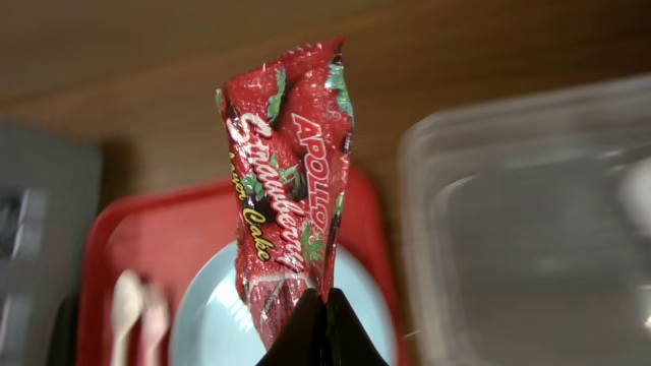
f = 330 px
Before approaching the red wrapper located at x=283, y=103, the arm must first move 1.1 cm left and 5.3 cm up.
Projected onto the approach axis, the distance from the fingertips to the plate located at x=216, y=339 comes to 13.2 cm.
To bring the tool in line with the plate, nudge it left.
The distance from the camera to the red wrapper is 9.3 cm.
